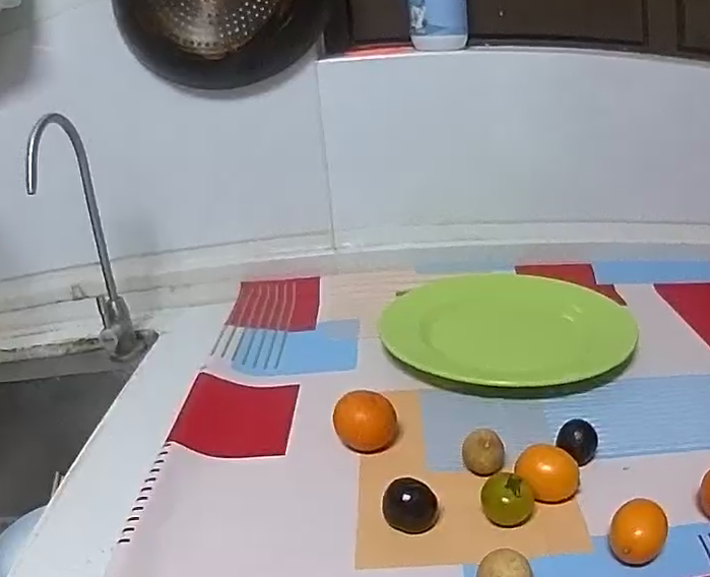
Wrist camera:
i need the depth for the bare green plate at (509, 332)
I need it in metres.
approx. 0.526 metres
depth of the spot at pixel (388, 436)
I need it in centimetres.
approx. 38.2 centimetres
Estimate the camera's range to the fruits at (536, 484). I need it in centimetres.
approx. 31.9 centimetres
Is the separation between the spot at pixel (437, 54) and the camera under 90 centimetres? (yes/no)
yes
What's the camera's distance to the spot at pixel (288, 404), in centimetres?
approx. 45.4 centimetres
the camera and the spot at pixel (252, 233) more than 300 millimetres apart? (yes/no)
yes
